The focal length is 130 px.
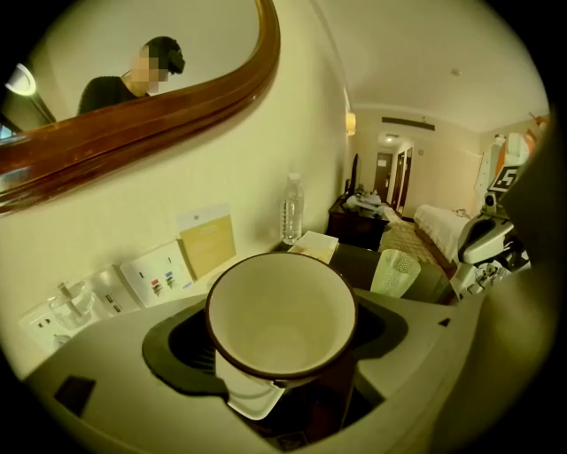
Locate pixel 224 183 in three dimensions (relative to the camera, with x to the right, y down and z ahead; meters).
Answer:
(-0.100, -0.074, 0.227)

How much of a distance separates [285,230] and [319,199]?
455mm

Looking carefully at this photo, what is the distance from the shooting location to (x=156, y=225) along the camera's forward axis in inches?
5.61

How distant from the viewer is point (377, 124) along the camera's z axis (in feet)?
8.144

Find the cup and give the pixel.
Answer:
[283, 314]

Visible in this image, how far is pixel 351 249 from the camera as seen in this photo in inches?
16.12

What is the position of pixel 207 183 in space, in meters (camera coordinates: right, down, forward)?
(-0.117, -0.069, 0.198)

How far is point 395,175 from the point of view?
3.199 metres

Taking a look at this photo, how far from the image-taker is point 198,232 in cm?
20.1

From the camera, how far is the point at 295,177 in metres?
0.361

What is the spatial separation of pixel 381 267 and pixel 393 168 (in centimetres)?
469.8

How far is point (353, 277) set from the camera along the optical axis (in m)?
0.299

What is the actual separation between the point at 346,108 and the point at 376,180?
276.7 centimetres

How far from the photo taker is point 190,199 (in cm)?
18.0

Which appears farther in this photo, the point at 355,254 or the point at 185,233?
the point at 355,254

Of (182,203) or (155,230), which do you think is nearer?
(155,230)

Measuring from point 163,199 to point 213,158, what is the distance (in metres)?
0.104
